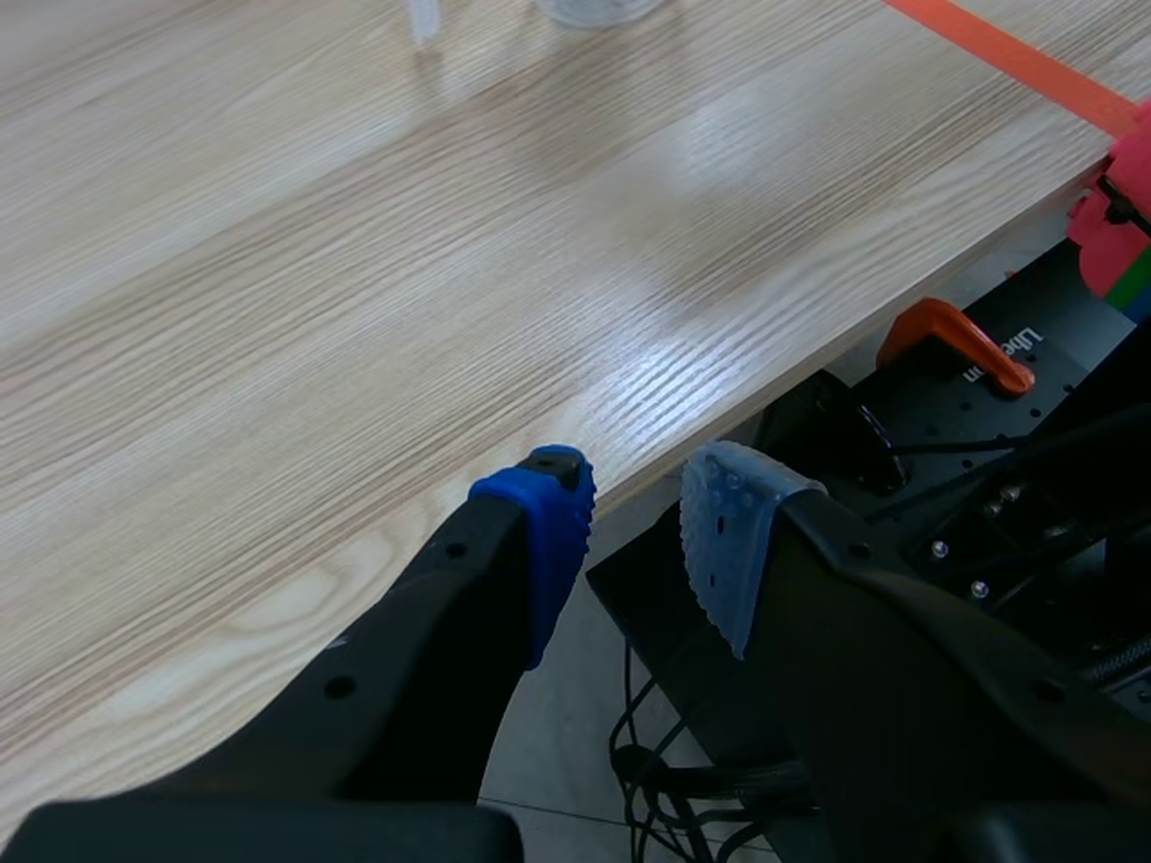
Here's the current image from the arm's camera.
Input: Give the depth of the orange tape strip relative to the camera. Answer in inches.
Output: Roughly 11.0 inches.
